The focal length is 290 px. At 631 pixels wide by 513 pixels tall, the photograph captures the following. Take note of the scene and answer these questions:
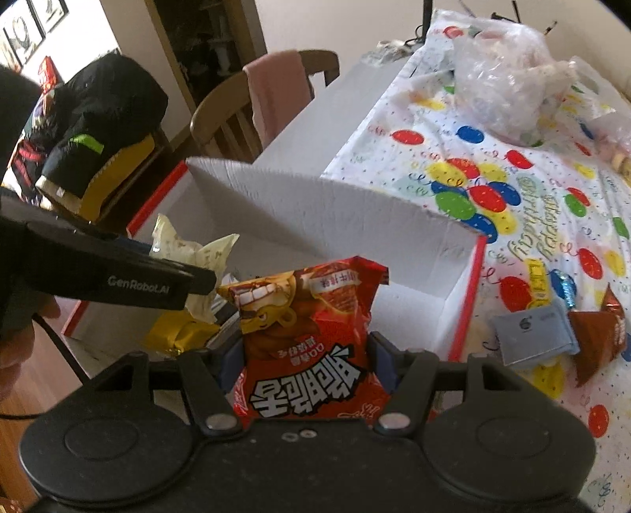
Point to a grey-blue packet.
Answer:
(532, 332)

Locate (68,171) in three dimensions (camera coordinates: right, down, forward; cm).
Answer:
(-117.2, -47.7, 101.3)

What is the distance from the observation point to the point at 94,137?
1085 mm

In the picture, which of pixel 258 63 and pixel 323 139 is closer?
pixel 323 139

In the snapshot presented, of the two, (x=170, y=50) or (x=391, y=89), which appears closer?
(x=391, y=89)

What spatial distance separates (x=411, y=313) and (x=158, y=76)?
2.013 metres

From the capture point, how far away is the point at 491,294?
0.835 feet

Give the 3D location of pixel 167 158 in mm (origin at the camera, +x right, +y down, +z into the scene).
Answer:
(-933, -724, 1677)

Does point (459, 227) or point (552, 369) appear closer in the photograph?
point (459, 227)

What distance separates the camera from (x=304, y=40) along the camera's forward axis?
0.813 metres

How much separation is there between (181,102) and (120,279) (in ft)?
6.931

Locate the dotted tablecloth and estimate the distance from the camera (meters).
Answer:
(513, 166), 0.335 meters

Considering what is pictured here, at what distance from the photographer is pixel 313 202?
23.7 centimetres

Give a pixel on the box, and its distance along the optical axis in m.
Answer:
(355, 213), 0.223 m

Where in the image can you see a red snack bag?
(312, 336)

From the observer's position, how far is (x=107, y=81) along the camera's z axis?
105.2 centimetres

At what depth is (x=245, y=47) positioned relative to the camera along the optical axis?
1.981 meters

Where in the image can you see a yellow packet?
[178,336]

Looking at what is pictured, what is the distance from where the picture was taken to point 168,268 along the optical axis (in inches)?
5.01

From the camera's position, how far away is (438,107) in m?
0.420

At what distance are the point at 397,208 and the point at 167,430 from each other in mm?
189

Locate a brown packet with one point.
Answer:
(600,336)

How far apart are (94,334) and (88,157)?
1.415 m
